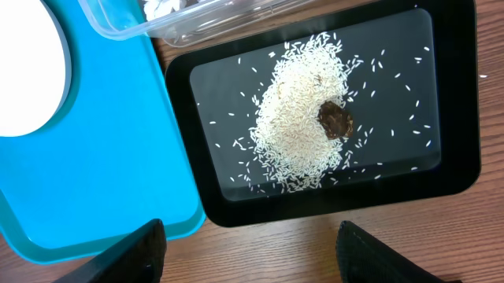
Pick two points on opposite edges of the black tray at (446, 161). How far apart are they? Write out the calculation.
Real span ≈ 27.1 cm
Opposite edges: (182, 133), (476, 88)
Apparent span = √((476 - 182)² + (133 - 88)²) = 297 px
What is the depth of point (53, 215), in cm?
35.2
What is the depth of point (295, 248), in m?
0.324
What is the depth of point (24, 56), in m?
0.291
